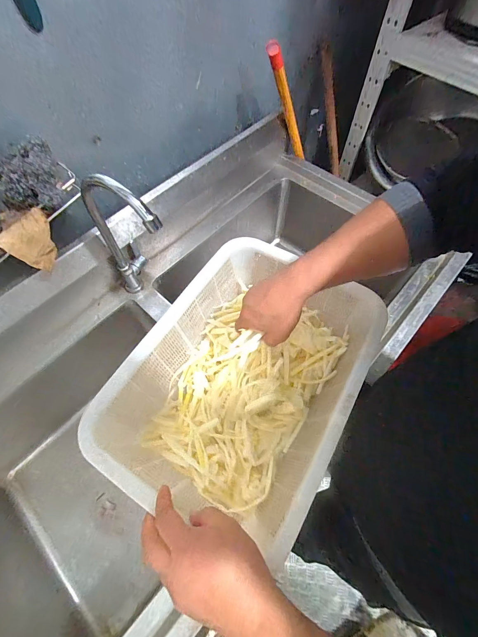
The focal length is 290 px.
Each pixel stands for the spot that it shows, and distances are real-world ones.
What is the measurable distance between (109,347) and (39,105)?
48.5 centimetres

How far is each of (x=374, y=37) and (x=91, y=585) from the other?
4.787 ft

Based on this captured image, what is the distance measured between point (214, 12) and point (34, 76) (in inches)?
14.18

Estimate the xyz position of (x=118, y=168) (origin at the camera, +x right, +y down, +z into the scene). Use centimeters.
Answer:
(-26.7, -33.2, 64.7)

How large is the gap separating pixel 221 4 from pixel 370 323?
0.673m

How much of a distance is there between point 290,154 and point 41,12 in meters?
0.596

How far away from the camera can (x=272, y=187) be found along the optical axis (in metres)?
0.817

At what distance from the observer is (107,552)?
25.83 inches

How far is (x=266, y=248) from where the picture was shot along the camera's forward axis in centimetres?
53.0

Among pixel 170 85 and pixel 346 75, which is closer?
pixel 170 85

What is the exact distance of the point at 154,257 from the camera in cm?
70.0

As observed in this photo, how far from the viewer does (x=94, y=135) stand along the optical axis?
0.574 meters

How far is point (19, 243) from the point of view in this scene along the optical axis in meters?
0.452

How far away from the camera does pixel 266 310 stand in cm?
40.4

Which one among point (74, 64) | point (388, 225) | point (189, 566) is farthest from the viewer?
point (74, 64)

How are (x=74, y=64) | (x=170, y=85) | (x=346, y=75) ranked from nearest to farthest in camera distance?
(x=74, y=64)
(x=170, y=85)
(x=346, y=75)

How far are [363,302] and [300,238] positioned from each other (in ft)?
2.172

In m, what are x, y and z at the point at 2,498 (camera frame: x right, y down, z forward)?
(-0.529, 0.402, 0.653)

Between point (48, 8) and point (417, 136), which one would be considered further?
point (417, 136)

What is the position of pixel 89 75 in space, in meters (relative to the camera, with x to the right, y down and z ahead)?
(-0.257, -0.417, 0.502)

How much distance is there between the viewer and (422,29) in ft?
2.279

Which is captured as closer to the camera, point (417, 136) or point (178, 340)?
point (178, 340)

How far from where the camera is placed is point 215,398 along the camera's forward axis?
0.505 meters
